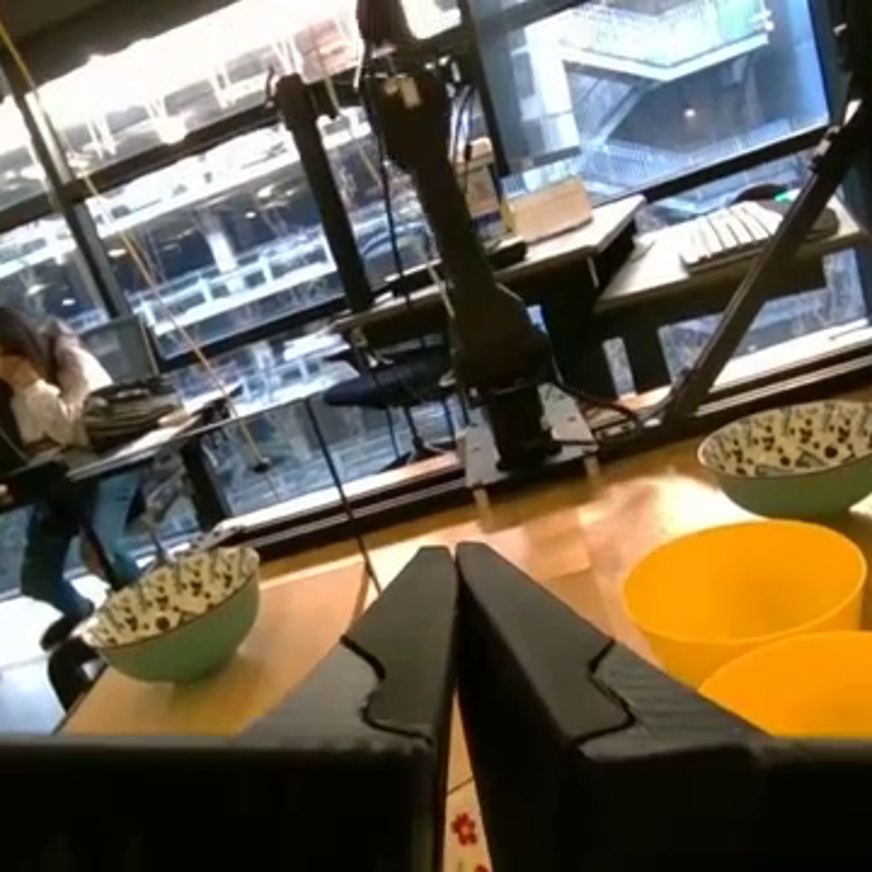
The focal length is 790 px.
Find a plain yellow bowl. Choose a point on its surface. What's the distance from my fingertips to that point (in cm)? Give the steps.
Where the fingertips would meet: at (457, 580), depth ≈ 11.0 cm
Plain yellow bowl: at (742, 584), depth ≈ 43.1 cm
Forward = object depth − fingertip depth = 43.1 − 11.0 = 32.1 cm
Right of the fingertips ≈ 18.7 cm
Down from the fingertips ≈ 5.9 cm
Distance = √(forward² + right² + down²) = √(32.1² + 18.7² + 5.9²) = 37.6 cm
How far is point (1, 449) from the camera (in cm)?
215.7
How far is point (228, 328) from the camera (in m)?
3.25
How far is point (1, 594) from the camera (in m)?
3.37
